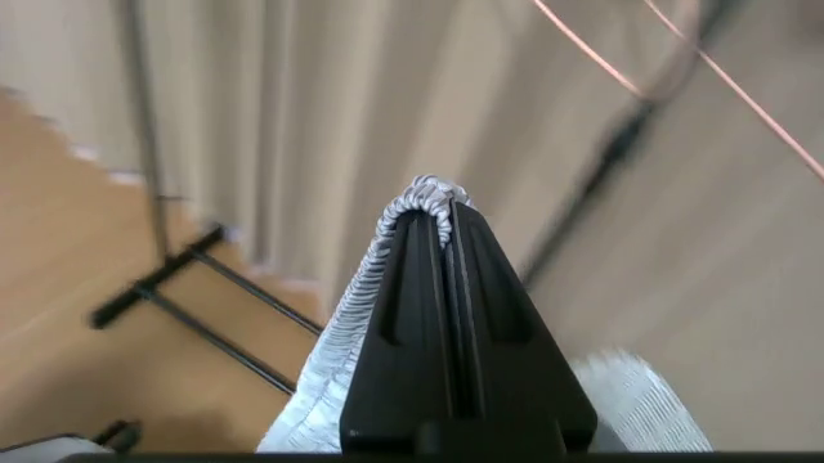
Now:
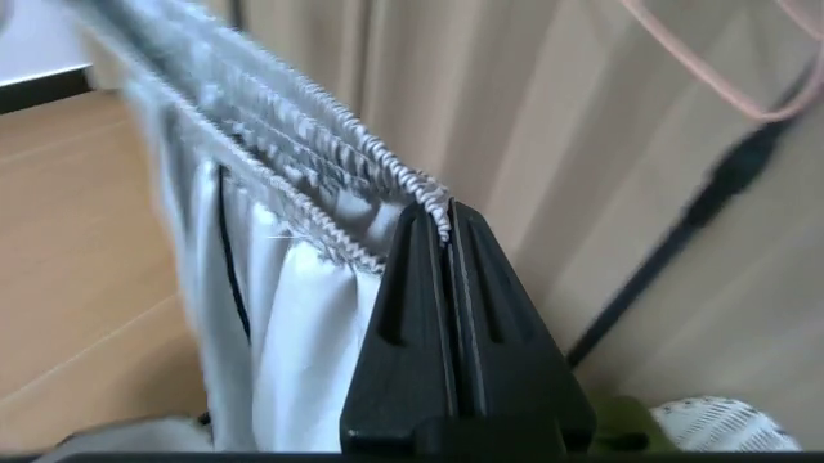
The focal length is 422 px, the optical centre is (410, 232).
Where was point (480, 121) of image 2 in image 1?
[395, 106]
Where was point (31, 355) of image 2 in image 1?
out of view
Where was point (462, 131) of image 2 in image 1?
[377, 116]
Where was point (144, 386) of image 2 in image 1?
[30, 412]
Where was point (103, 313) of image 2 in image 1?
out of view
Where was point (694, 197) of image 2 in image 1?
[589, 173]
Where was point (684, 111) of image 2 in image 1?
[577, 94]
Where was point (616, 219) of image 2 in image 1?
[524, 197]
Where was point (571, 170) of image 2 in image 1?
[482, 152]
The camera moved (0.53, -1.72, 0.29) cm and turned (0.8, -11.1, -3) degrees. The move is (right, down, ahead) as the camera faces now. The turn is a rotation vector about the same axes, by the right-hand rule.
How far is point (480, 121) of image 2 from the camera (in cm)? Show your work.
In image 1: (395, 106)
Lens distortion: small
Without the rotation = (395, 106) rotated by (-0.8, 11.1, 3) degrees = (484, 112)
Parallax in y = 112 - 121 = -9 px, too small to triangulate
Depth by eye ≈ 74.7 cm
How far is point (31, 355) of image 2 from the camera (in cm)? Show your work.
In image 1: out of view, so can't triangulate
Depth by eye ≈ 93.3 cm
